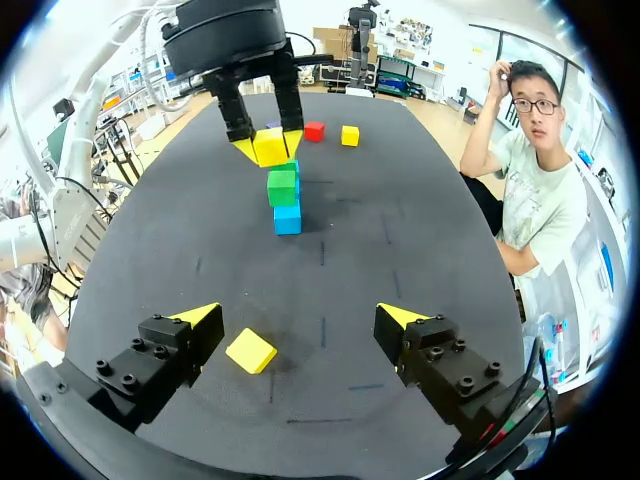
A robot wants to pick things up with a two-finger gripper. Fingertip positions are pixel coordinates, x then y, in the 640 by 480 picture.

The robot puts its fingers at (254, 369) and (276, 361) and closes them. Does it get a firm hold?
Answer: No

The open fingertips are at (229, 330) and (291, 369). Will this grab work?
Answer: Yes

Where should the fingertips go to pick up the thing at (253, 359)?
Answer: [[234, 335], [279, 371]]

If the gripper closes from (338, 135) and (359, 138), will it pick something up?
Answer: Yes

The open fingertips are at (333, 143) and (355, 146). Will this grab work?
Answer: No

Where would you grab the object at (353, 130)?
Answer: [[336, 137], [362, 141]]

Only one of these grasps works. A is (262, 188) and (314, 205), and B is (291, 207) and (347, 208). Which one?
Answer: A

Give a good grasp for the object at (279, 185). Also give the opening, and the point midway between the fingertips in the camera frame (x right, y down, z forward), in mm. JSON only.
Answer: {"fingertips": [[262, 204], [309, 201]], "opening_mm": 55, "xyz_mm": [-26, -35, 244]}

